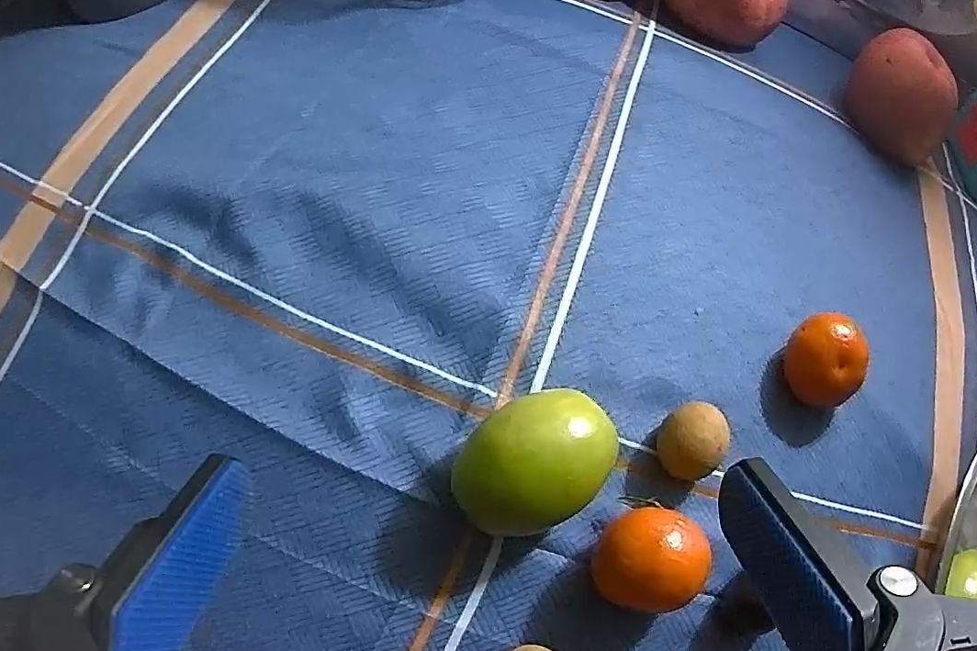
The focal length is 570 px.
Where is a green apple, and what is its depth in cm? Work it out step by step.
Pixel: (544, 452)
Opposite edges: (462, 508), (608, 416)
Size in the image = sqrt((608 - 462)^2 + (508 - 416)^2) = 173 px
Actual size ≈ 5.0 cm
Distance from the camera = focal length * actual size / size in the image = 570 * 5.0 / 173 = 16.5 cm
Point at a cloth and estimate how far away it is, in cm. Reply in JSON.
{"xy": [285, 224], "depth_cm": 20.9}
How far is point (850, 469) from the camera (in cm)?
18.9
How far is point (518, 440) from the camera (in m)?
0.15
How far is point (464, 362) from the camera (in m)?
0.20
